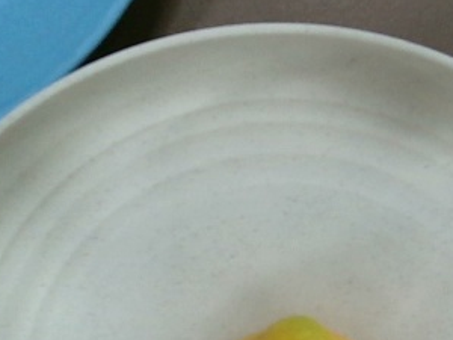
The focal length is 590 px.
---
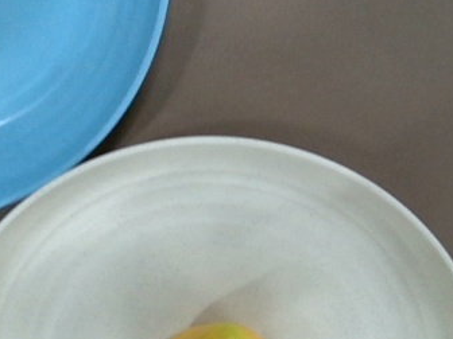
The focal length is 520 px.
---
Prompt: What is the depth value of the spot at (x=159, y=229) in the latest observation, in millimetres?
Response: about 214mm

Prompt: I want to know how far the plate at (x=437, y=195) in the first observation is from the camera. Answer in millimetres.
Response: about 155mm

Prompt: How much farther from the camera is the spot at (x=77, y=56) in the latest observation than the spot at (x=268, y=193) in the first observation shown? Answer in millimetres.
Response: 35mm

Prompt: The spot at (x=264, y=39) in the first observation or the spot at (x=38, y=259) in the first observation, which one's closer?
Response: the spot at (x=264, y=39) in the first observation

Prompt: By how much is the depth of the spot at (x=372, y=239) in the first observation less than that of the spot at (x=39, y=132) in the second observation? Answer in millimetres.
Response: 37mm

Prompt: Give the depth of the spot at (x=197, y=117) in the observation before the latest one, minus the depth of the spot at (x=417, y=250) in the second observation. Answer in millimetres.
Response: -42mm

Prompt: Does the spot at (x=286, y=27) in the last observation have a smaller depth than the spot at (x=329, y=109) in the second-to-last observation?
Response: no

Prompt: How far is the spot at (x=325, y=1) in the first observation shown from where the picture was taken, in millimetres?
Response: about 166mm

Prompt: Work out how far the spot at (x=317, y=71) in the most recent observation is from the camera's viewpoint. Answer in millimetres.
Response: about 212mm

